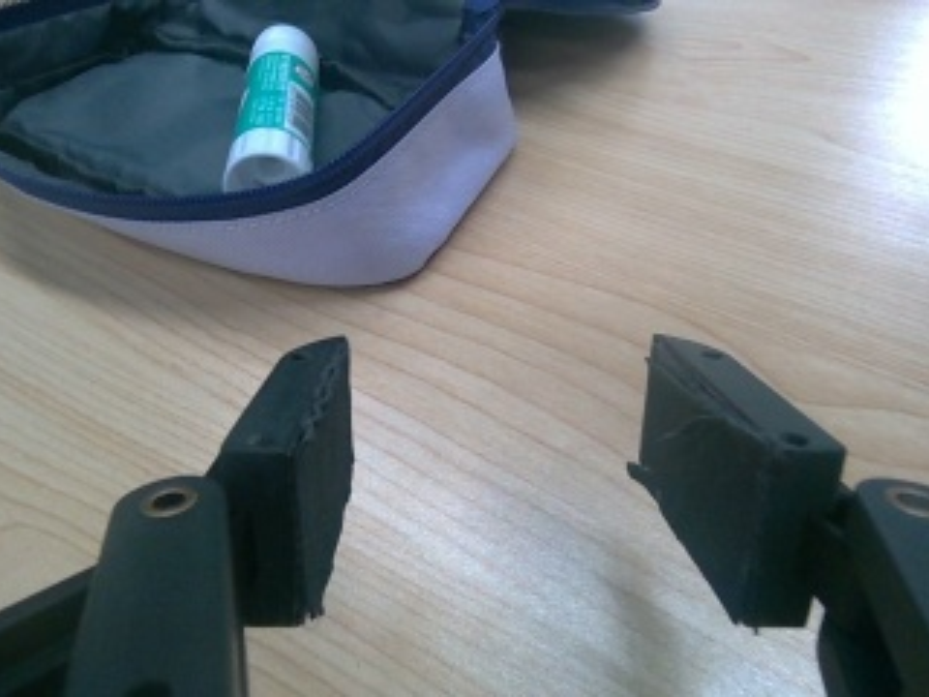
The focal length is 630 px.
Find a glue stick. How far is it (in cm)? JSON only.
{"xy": [274, 132], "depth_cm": 19.3}
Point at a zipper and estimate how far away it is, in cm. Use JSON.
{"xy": [213, 207], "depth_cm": 16.1}
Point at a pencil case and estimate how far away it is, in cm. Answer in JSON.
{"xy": [85, 88], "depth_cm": 27.2}
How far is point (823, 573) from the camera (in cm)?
6.9
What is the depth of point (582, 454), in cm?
14.2
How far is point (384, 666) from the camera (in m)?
0.118
